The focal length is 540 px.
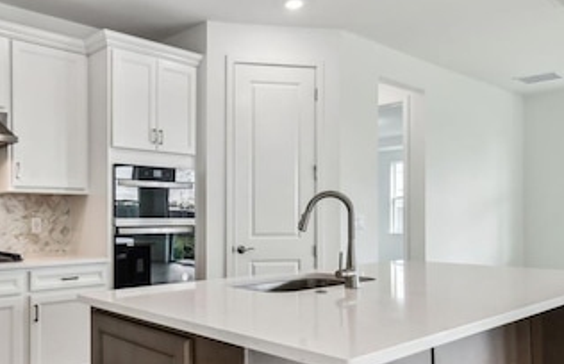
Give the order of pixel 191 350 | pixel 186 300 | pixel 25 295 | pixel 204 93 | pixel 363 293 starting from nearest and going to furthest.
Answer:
pixel 191 350
pixel 186 300
pixel 363 293
pixel 25 295
pixel 204 93

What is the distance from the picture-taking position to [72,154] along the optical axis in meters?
3.56

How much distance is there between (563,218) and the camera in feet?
24.0

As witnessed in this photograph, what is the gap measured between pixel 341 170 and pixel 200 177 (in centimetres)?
121

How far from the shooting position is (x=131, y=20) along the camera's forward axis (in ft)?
13.4

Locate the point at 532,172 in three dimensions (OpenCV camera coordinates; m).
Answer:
(3.04, -0.08, 7.59)

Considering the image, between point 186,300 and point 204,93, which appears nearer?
point 186,300

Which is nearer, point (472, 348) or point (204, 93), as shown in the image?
point (472, 348)

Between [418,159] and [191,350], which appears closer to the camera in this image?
[191,350]

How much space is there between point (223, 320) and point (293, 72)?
10.9 feet

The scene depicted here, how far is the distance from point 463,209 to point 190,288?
4.90 metres

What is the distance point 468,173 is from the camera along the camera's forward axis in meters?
6.51

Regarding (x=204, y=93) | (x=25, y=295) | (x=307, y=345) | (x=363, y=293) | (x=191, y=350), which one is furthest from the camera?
(x=204, y=93)

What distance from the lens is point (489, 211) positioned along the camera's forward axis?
6905 millimetres

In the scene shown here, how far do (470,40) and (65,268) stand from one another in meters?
3.95

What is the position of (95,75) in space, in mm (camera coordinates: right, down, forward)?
(-1307, -747, 3634)

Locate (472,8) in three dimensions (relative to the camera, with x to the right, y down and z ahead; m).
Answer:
(1.32, -1.24, 4.39)

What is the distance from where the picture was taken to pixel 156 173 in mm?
3807

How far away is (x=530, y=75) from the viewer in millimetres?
6588

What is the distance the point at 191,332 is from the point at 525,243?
697cm

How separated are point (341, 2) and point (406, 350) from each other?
3.23m

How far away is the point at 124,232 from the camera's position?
3.54 meters

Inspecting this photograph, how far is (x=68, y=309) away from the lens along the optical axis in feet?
10.5
